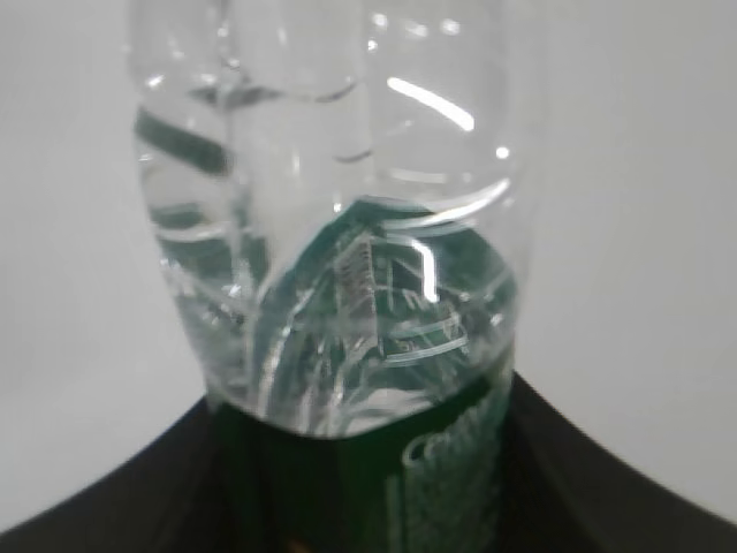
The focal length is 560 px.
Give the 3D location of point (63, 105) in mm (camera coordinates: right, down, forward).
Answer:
(-119, -58, 221)

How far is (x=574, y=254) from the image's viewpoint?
24.8 centimetres

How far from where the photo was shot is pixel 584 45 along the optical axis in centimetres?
24.6

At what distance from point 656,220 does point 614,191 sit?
0.023 metres

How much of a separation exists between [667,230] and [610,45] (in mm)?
85

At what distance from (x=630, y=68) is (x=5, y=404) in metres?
0.291

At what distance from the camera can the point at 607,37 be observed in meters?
0.247

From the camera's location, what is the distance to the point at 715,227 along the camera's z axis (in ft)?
0.834

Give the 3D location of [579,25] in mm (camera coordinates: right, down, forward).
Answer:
(90, -99, 246)

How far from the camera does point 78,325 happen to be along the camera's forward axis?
22.4cm

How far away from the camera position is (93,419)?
22.7 centimetres

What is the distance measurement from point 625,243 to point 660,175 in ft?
0.110

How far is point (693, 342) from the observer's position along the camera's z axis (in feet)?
0.832

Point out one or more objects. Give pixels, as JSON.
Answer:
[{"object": "bottle", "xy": [335, 230]}]

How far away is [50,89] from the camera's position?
0.219 m
